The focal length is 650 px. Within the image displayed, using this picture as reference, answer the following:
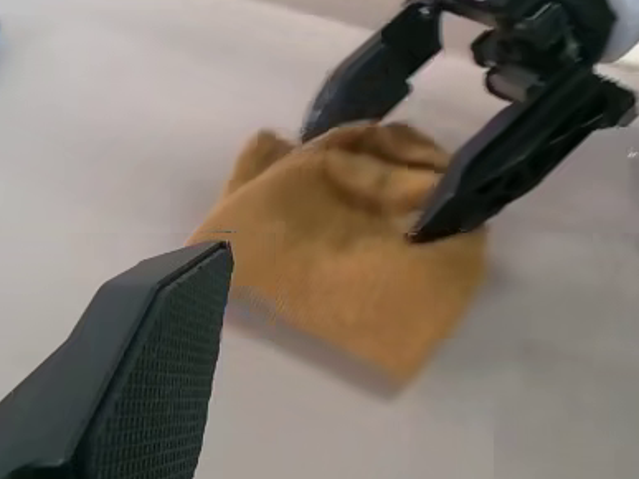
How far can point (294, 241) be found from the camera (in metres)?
0.20

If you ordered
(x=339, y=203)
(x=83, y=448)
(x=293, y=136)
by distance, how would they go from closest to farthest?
(x=83, y=448)
(x=339, y=203)
(x=293, y=136)

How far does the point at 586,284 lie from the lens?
23.5 centimetres

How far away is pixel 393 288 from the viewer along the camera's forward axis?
0.660ft

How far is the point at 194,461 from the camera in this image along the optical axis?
0.09 m

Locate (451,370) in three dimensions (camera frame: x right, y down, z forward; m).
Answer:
(0.040, 0.040, 0.197)

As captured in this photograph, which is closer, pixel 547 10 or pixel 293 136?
pixel 547 10

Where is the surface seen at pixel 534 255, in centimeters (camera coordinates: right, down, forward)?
(8.3, 0.6, 24.5)

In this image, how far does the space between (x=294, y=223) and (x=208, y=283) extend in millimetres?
111

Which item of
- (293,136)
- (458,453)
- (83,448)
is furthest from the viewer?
(293,136)

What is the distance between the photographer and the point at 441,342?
205 mm

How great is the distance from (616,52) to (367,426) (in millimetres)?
145

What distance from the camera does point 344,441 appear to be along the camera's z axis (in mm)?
174

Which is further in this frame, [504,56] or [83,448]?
[504,56]

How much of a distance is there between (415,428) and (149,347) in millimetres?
123

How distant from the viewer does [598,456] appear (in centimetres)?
17.9

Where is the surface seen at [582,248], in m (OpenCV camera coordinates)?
(0.105, 0.004, 0.252)

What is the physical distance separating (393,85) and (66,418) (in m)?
0.23

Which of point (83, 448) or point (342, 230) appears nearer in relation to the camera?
point (83, 448)

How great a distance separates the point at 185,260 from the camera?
9.2cm

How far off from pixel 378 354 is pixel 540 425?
5.1 cm

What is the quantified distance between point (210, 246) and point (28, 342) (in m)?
0.11

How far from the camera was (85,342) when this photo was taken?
7.2 centimetres
